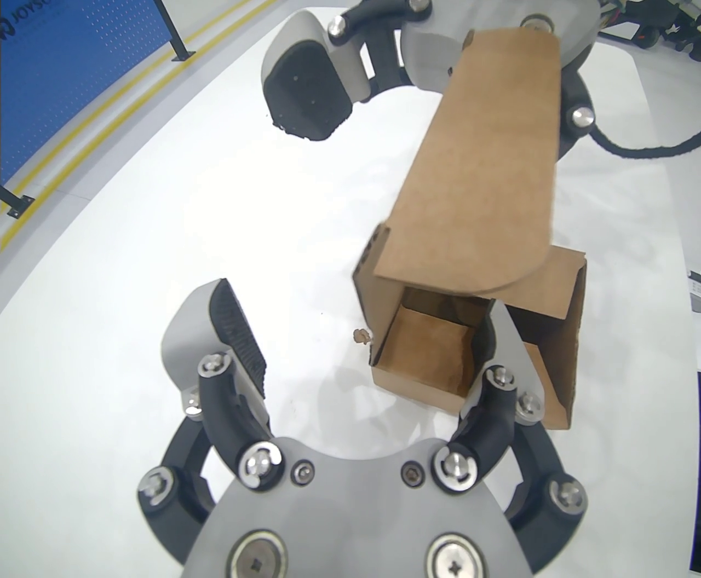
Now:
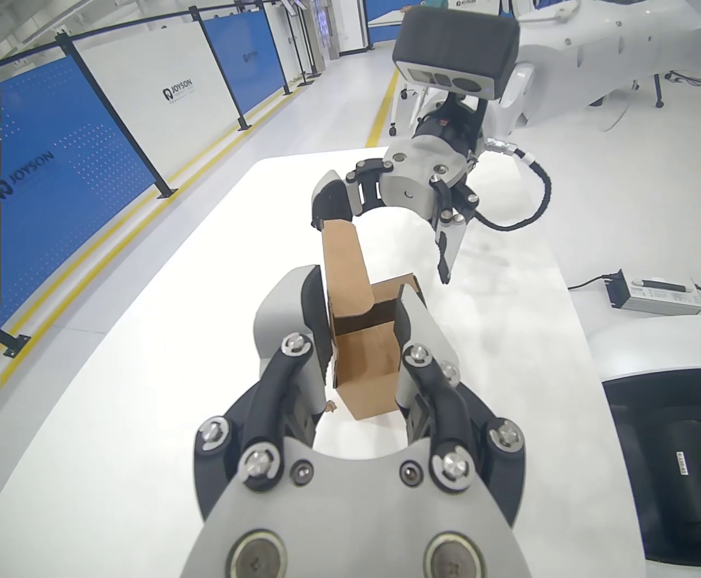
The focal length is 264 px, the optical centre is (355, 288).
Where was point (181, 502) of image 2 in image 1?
[168, 411]
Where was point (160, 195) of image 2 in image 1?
[175, 56]
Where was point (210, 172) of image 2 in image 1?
[235, 36]
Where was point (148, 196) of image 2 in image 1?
[162, 56]
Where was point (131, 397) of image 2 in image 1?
[118, 278]
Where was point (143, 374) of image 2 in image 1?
[133, 253]
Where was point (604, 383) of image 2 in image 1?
hidden
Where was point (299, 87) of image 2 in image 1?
out of view
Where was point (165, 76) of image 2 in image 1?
out of view
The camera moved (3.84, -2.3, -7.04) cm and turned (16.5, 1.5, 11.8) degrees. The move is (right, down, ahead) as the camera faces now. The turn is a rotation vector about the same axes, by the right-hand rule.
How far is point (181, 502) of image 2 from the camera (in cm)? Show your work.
Same point in image 1: (168, 411)
Lens distortion: too large to triangulate
Depth by eye ≈ 21.6 cm
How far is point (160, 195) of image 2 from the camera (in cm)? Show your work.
Same point in image 1: (175, 56)
Lens distortion: too large to triangulate
Depth by eye ≈ 209.9 cm
